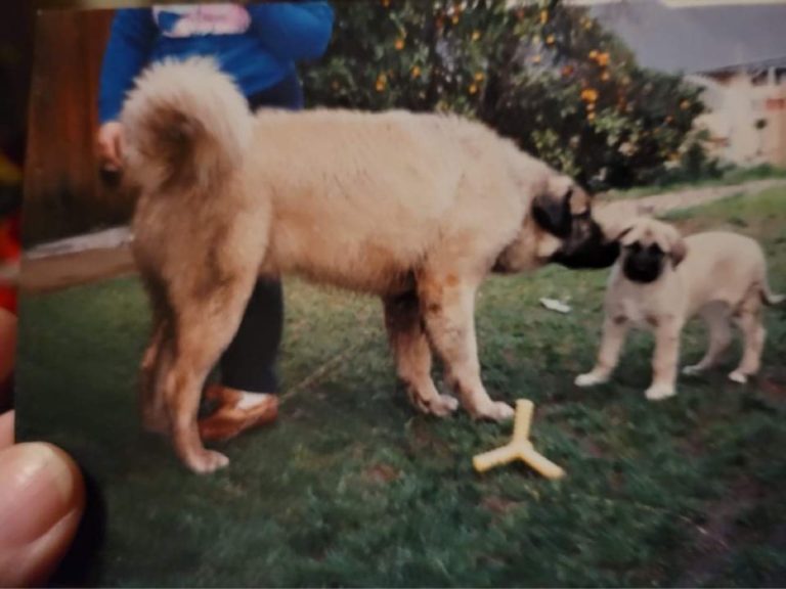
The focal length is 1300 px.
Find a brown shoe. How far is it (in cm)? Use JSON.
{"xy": [235, 413], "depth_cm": 287.0}
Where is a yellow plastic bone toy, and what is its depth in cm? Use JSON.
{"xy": [519, 448], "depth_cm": 276.3}
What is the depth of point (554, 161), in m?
2.868
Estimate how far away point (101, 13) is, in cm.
303.5
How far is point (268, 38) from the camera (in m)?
2.951
